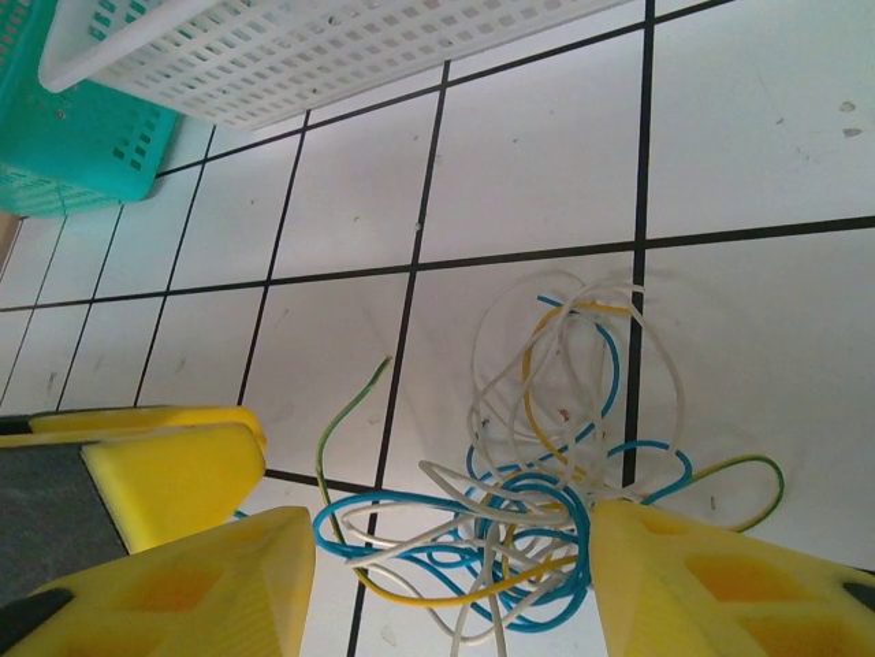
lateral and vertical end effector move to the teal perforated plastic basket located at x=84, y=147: left: 23.1 centimeters and up: 2.6 centimeters
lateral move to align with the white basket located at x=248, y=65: left: 9.7 centimeters
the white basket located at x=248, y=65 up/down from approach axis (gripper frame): up: 7.3 centimeters
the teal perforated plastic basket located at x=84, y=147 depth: 34.5 centimeters
